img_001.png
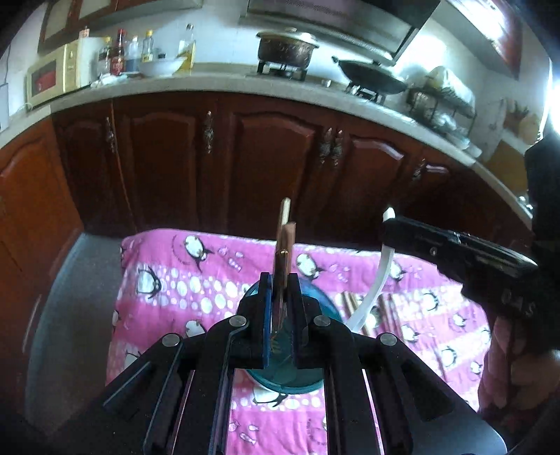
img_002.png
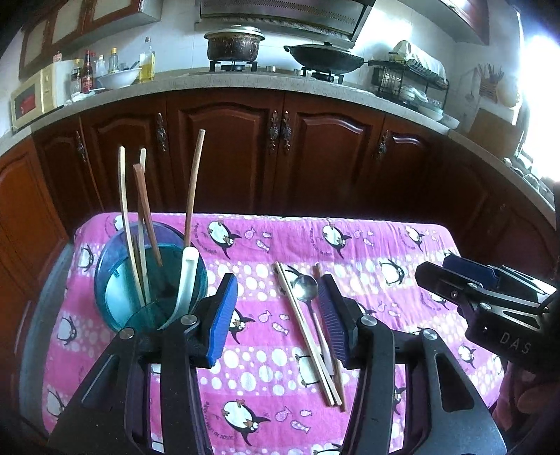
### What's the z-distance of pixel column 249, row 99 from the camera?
Roughly 60.7 cm

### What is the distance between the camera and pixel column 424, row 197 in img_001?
Roughly 86.3 cm

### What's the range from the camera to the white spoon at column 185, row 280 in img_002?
Roughly 17.7 cm

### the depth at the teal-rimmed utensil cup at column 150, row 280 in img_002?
Roughly 20.9 cm

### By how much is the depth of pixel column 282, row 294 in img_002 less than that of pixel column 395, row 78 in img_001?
31.4 cm

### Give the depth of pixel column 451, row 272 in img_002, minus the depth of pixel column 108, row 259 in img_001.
-73.7 cm

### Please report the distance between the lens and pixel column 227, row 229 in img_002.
Roughly 34.7 cm

